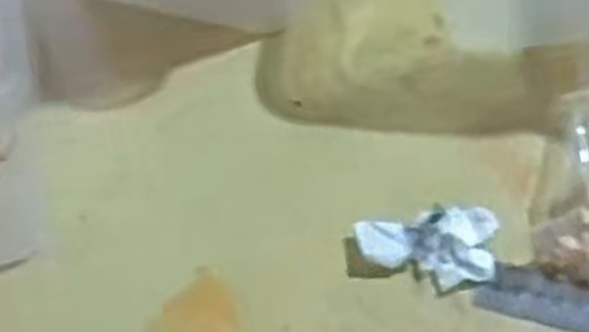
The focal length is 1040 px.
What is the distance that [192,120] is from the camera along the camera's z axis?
0.593 metres

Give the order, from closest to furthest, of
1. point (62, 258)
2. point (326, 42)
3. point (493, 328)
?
point (493, 328) < point (62, 258) < point (326, 42)

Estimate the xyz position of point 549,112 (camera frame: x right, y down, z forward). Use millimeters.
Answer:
(142, -30, 573)

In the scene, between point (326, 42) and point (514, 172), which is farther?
point (326, 42)

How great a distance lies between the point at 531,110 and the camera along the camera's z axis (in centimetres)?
57.7

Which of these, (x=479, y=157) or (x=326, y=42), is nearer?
(x=479, y=157)

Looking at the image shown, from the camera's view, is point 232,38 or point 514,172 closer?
point 514,172

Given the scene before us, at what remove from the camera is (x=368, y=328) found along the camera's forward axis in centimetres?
49.4

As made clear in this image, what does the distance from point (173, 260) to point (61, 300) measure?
2.28 inches

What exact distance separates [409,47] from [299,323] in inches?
8.03

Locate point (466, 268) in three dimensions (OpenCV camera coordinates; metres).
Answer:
(0.086, 0.051, 0.511)

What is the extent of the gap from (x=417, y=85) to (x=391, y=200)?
8.9cm

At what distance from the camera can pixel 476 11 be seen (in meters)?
0.631

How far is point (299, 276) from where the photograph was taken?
519 millimetres

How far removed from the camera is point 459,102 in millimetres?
592

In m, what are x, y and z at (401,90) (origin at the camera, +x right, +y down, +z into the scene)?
(0.062, -0.044, 0.603)

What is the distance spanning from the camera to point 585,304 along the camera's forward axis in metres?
0.497

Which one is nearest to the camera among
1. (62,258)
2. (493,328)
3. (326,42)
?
(493,328)

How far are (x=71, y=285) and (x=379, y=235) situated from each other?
15.4 cm

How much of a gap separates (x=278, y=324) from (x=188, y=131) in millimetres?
139

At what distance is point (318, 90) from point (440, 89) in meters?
0.071

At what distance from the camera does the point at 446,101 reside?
59.4 centimetres

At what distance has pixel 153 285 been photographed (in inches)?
20.58
